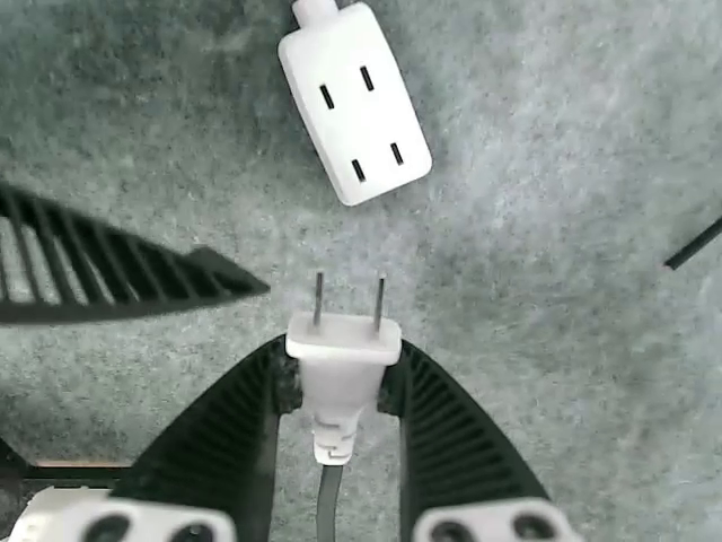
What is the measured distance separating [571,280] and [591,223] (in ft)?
0.071

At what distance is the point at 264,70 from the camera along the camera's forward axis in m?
0.154

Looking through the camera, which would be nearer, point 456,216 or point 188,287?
point 188,287

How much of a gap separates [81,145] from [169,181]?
0.093ft

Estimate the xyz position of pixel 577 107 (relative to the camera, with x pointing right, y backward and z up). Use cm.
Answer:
(6.4, -15.9, 5.1)

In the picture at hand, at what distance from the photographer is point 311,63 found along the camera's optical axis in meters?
0.138

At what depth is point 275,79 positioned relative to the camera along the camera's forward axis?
0.155 m

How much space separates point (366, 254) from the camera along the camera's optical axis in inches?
7.02

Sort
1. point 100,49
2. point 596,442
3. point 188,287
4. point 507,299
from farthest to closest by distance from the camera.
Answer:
point 596,442 → point 507,299 → point 100,49 → point 188,287

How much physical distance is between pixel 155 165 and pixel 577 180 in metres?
0.138

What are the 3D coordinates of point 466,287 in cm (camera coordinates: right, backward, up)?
(3.4, -18.3, -0.6)

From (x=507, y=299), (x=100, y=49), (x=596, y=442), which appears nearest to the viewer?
(x=100, y=49)

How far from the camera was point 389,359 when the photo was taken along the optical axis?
11.0cm

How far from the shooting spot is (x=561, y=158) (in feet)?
0.543

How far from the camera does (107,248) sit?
0.246ft

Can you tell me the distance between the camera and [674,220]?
0.571 ft

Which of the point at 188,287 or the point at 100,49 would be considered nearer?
the point at 188,287

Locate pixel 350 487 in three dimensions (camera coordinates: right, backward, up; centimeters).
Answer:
(-0.9, -21.6, -9.1)

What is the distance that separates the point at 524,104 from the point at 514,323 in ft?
0.255

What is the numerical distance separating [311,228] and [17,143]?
0.316ft

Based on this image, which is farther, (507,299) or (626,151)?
(507,299)

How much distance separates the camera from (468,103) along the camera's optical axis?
0.159m

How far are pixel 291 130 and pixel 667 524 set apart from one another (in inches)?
9.28
